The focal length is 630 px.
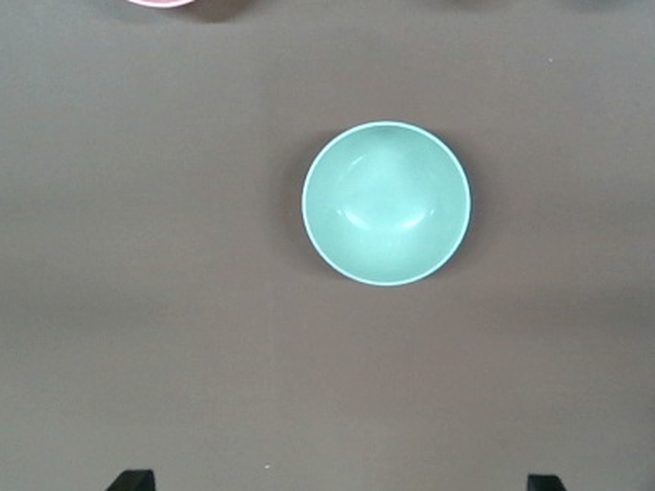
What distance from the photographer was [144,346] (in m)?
0.628

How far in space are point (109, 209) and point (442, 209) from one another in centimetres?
29.9

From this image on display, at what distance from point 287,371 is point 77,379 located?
0.210m

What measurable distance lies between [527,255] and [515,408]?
16.0 centimetres

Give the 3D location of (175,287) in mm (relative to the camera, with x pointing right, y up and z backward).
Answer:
(-142, -40, -607)

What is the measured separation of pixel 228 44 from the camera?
1.769 ft

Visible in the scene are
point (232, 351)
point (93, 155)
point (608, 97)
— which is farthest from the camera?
point (232, 351)

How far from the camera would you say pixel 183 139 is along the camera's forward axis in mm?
566

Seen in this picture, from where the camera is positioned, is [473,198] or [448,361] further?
[448,361]

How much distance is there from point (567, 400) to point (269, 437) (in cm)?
30.2

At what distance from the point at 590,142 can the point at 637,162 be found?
0.046m

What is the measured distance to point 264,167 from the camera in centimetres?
56.6

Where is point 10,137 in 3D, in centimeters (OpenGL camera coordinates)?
(-27.6, 9.4, -58.1)

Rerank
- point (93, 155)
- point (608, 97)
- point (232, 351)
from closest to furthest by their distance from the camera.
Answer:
point (608, 97), point (93, 155), point (232, 351)

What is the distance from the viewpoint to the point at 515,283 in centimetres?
57.3

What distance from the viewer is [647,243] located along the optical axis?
550 millimetres

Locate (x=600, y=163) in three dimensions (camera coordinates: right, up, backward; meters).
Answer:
(0.239, 0.072, -0.534)

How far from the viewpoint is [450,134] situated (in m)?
0.542

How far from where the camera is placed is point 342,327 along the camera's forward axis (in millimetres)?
603

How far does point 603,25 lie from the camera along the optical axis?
503 millimetres

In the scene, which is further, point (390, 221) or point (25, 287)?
point (25, 287)

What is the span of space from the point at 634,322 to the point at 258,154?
15.07 inches
